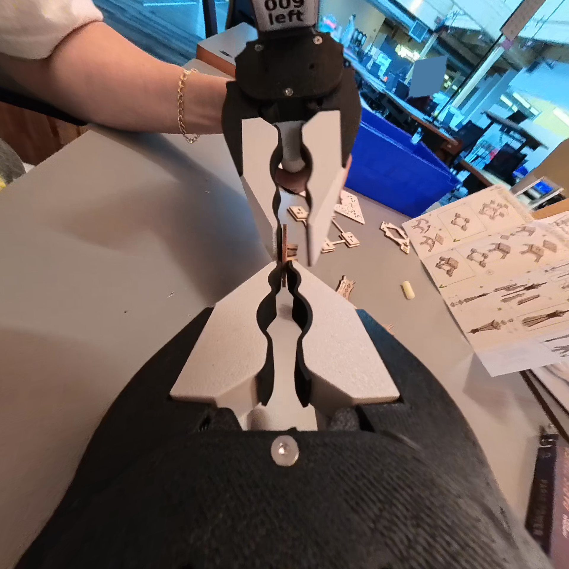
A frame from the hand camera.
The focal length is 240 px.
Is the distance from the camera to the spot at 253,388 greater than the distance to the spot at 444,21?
no
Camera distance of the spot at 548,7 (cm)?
About 418.1 cm.
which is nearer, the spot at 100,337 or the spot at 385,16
The spot at 100,337 sits closer.
